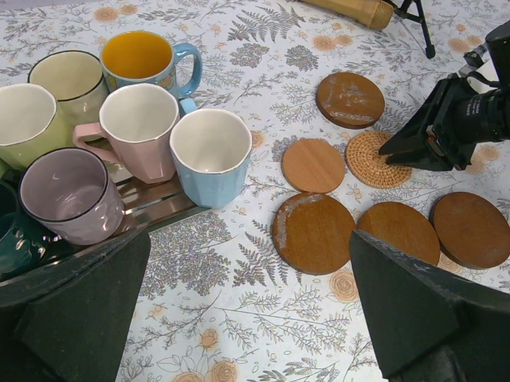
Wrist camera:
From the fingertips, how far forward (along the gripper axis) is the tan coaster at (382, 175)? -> 25.3 centimeters
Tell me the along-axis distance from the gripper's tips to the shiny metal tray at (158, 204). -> 19.1 centimeters
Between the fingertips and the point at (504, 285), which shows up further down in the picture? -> The point at (504, 285)
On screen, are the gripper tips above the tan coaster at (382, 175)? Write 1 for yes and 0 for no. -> 0
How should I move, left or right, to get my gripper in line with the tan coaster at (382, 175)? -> Right
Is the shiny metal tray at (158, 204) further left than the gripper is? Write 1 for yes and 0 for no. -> 1
